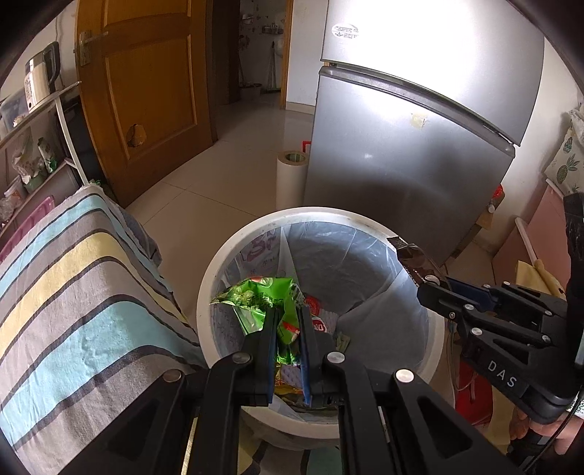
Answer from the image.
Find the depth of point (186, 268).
About 76cm.
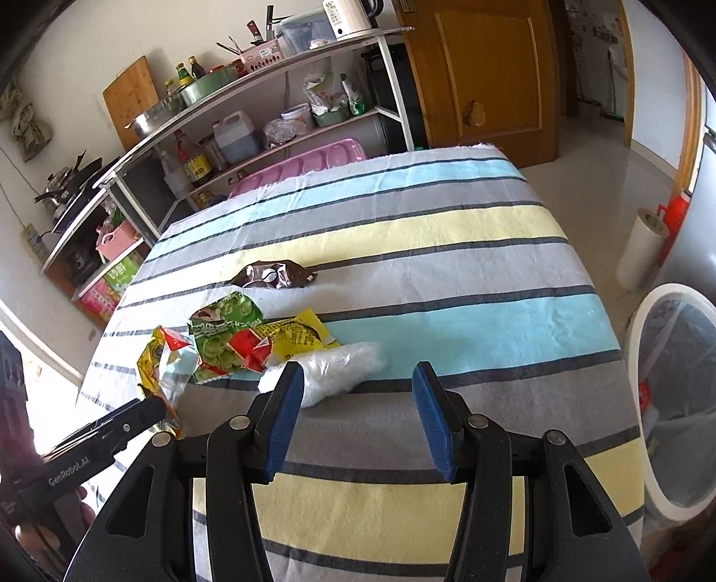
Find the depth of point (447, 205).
About 23cm.
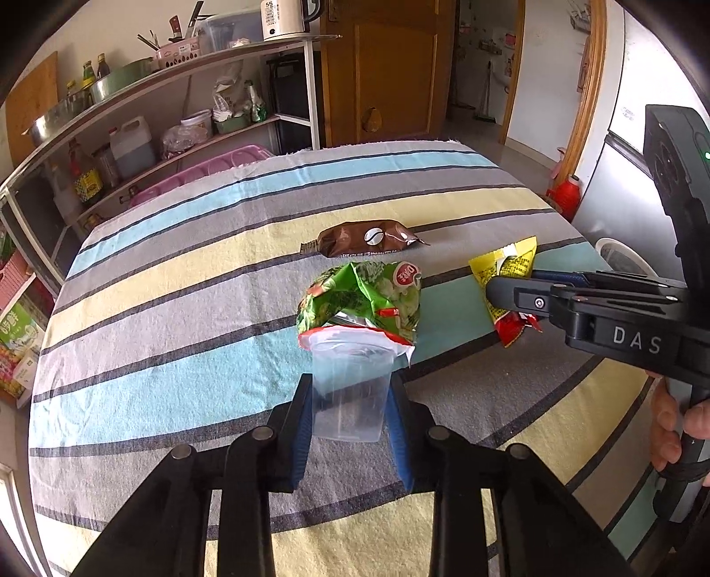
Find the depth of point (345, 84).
About 80cm.
